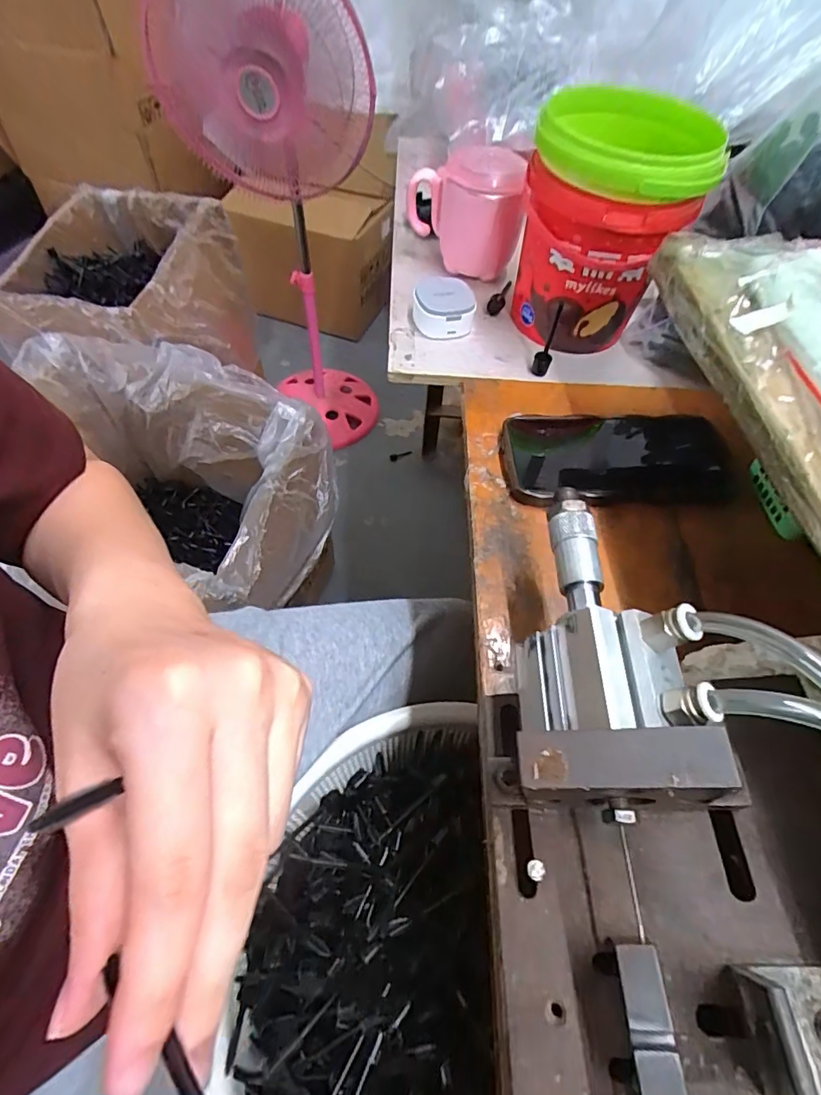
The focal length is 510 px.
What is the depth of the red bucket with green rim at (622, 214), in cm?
42.1
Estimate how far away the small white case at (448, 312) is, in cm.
46.3
